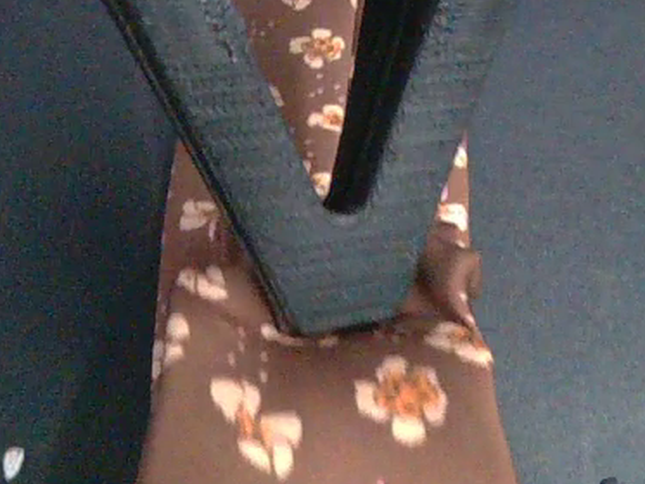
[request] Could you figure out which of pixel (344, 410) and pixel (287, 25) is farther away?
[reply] pixel (287, 25)
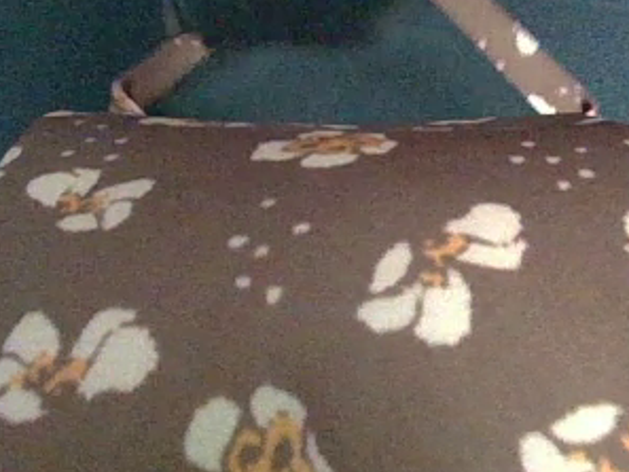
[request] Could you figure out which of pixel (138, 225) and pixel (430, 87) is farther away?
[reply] pixel (430, 87)
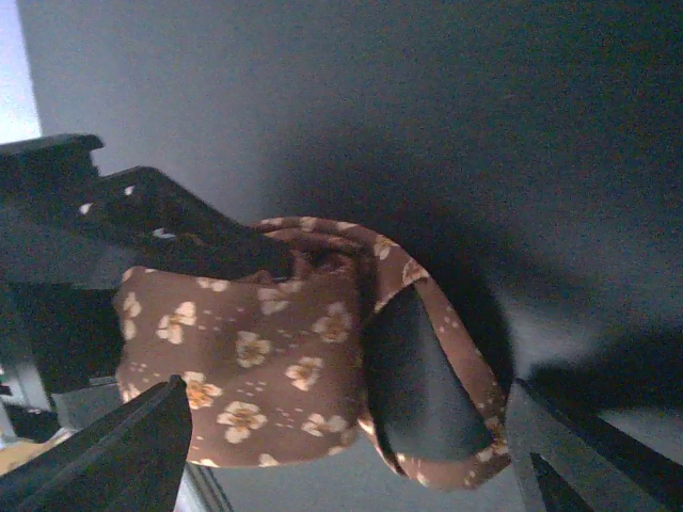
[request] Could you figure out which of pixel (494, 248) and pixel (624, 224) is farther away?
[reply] pixel (494, 248)
